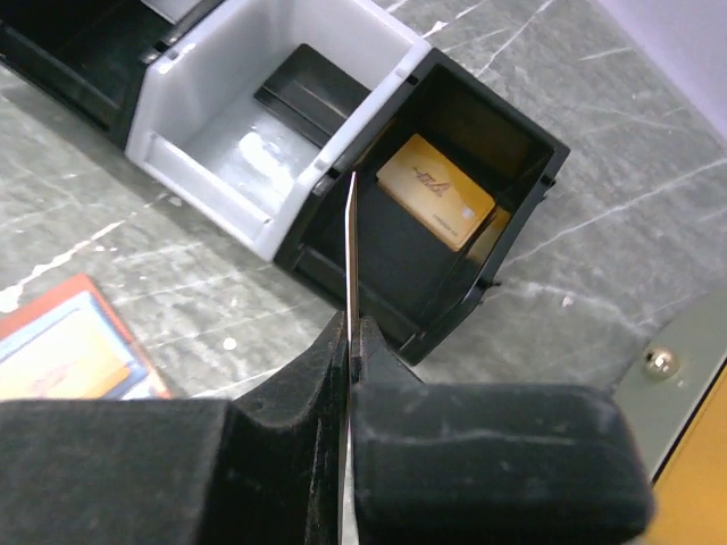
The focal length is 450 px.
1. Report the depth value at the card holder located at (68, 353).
Estimated at 287 millimetres.
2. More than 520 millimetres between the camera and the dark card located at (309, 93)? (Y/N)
N
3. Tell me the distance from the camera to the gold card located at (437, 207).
Roughly 357 millimetres.
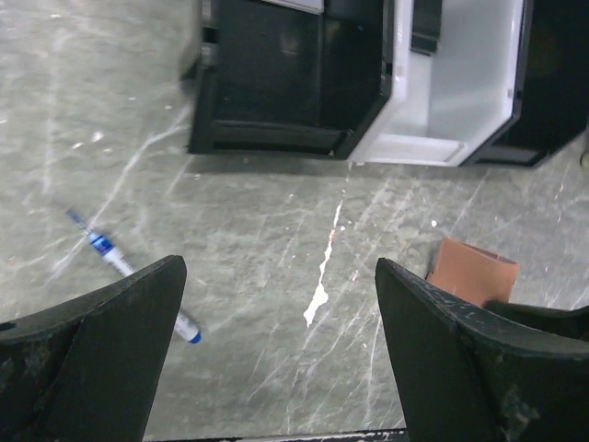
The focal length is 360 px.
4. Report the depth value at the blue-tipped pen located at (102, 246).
Estimated at 232 millimetres.
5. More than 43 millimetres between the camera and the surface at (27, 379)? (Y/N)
Y
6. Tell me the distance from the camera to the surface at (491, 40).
Roughly 285 millimetres.
